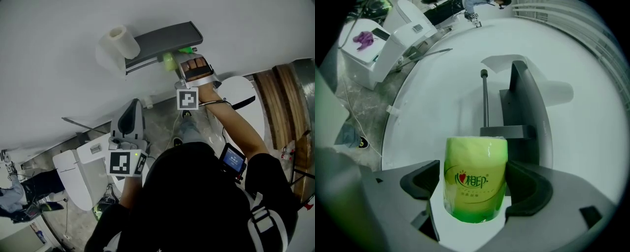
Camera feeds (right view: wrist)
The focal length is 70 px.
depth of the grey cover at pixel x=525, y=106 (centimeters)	12.1
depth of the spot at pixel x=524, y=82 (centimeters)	9.8
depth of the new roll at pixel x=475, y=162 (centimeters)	5.7
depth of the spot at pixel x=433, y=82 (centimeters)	35.3
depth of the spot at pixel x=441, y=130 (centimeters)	23.5
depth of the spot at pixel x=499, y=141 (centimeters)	6.6
